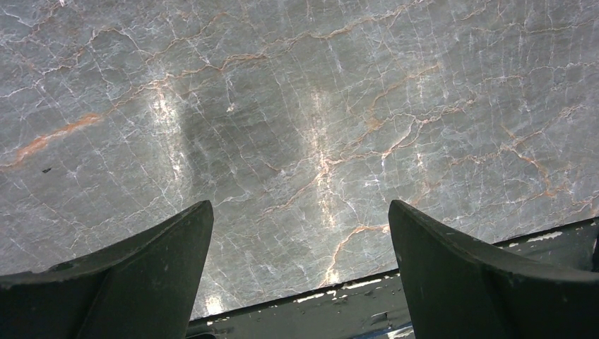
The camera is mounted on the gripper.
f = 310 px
**Question:** What's the distance to point (306, 143) from the camera position?
**Answer:** 0.226 metres.

**Question:** What's the camera's distance to point (123, 85)?
**Answer:** 0.187 metres.

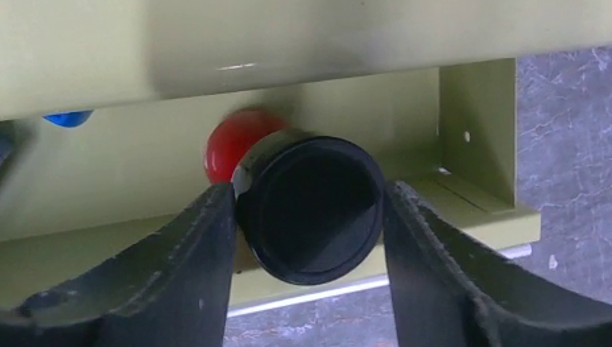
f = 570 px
**Question:** What's the distance to point (503, 15) from the camera position?
**Answer:** 0.126 metres.

**Question:** What's the camera's distance to point (561, 238)?
**Answer:** 0.371 metres.

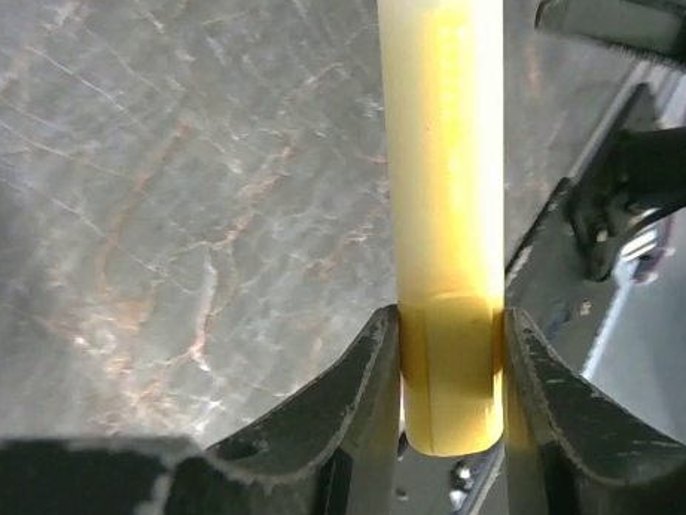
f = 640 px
**Question:** What's the distance to point (411, 146) from the camera position?
**Answer:** 0.117 metres.

**Question:** What's the camera's distance to point (465, 9)?
**Answer:** 0.107 metres.

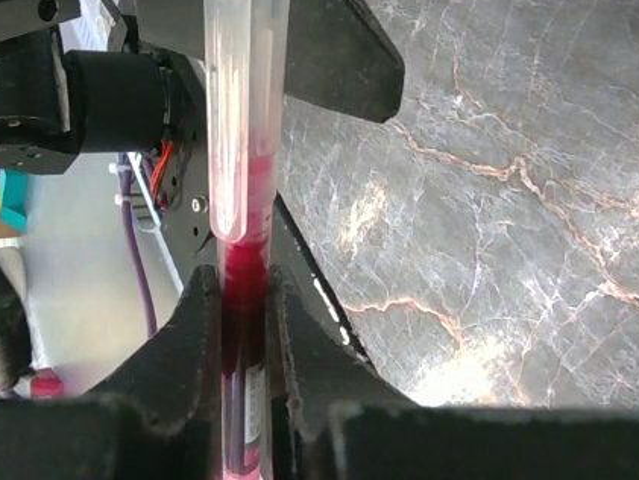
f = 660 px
**Question:** What's the distance to point (495, 239) from the camera position?
**Answer:** 0.236 metres.

**Question:** What's the camera's distance to point (416, 181)?
**Answer:** 0.262 metres.

